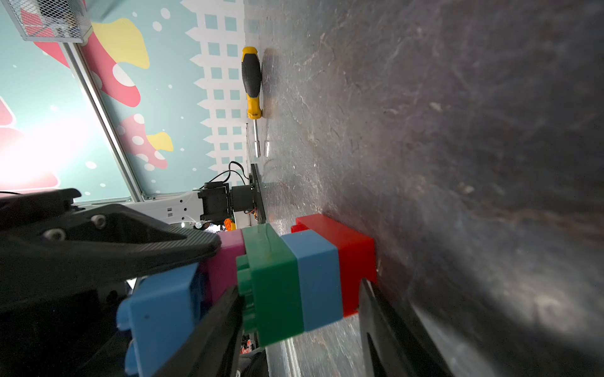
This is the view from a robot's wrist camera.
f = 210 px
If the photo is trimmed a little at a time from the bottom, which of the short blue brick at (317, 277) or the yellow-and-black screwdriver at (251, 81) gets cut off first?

the short blue brick

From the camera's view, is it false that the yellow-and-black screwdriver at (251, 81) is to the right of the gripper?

yes

